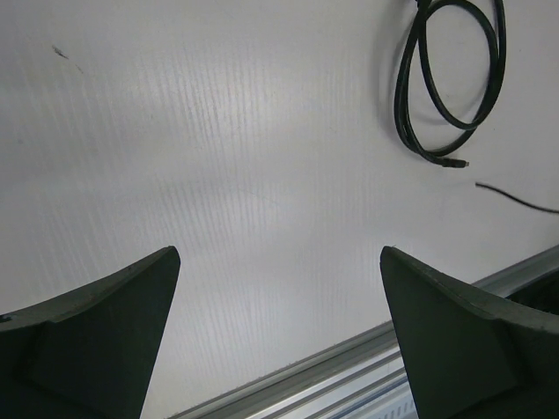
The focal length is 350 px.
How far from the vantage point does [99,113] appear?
19.1cm

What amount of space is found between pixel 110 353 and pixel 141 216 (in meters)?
0.137

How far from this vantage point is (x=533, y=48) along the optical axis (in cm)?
33.1

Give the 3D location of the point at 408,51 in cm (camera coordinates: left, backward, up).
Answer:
(-9.6, -25.7, 11.8)

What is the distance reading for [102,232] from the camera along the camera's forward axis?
21.0cm

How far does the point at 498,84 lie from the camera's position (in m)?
0.314

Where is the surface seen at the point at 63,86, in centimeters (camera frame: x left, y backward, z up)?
(11.2, -18.0, 6.4)

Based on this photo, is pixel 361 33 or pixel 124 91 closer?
pixel 124 91

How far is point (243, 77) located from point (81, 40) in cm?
8.9

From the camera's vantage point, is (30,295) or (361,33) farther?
(361,33)

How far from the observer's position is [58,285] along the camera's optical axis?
0.208 metres

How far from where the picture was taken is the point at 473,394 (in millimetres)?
77

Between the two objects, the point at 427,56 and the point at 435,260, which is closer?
the point at 427,56

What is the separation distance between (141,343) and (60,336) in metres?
0.043

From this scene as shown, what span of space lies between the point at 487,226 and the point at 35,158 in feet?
1.392

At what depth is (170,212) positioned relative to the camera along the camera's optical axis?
0.225 meters

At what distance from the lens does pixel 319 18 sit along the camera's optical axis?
22.9cm

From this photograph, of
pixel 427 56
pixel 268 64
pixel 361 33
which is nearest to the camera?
pixel 268 64

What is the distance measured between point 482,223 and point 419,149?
6.24 inches

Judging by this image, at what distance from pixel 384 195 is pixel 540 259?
0.331 m

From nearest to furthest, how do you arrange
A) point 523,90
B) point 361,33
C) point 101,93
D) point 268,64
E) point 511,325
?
point 511,325, point 101,93, point 268,64, point 361,33, point 523,90

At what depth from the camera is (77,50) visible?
0.584 ft

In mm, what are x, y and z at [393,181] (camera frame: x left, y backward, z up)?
(-100, -303, 24)
